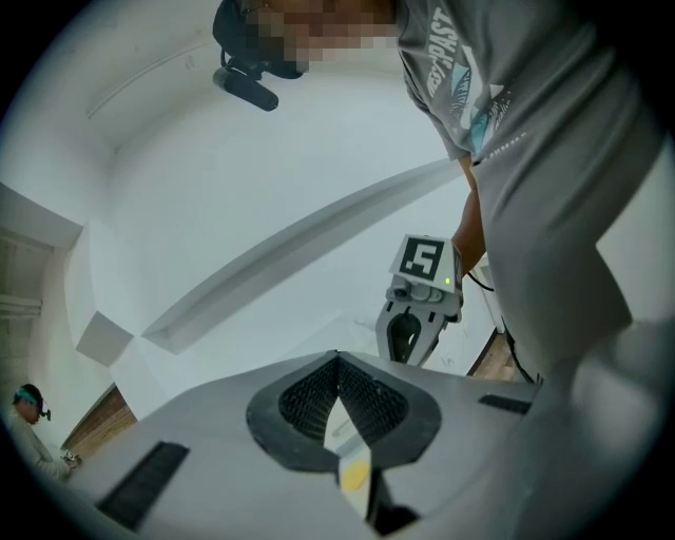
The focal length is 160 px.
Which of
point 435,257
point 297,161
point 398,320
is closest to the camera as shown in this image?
point 435,257

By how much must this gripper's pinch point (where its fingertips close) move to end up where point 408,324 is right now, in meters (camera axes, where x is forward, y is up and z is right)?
(0.105, -0.026, 0.095)

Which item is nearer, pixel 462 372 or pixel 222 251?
pixel 222 251

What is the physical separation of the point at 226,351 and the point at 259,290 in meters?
0.33

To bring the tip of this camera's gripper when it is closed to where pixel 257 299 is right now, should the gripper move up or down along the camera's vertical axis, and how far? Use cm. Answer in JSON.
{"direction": "down", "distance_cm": 8.0}

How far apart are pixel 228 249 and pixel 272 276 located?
24.0 cm

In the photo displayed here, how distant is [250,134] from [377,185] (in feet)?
2.27

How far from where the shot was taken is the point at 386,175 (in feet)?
2.48

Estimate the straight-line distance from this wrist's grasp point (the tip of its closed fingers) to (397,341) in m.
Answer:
0.14

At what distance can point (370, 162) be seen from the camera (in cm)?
74.5

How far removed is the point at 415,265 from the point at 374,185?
0.71 meters

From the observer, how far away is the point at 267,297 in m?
0.69

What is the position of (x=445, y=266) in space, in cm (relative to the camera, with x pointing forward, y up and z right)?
(16.3, 0.4, 12.4)

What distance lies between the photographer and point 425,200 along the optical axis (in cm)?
99.3

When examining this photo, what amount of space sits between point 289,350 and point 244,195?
0.70 meters

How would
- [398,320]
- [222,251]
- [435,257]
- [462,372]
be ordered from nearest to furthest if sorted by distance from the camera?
[435,257]
[398,320]
[222,251]
[462,372]

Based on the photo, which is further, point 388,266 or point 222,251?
point 388,266

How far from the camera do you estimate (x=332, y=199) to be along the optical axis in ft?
2.16

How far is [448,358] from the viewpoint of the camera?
81.1 cm

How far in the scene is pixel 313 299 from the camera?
73.4 cm

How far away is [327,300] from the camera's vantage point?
0.75 m

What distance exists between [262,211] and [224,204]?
16.5 centimetres

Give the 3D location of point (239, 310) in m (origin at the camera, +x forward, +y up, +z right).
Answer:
(0.651, -0.186, -0.449)

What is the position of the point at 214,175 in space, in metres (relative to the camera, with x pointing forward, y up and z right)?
(0.523, 0.407, -0.530)

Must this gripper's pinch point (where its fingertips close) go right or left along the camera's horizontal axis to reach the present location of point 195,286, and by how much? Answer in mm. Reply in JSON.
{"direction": "left", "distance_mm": 549}

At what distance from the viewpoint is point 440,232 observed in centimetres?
95.3

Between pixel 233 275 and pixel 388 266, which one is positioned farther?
pixel 388 266
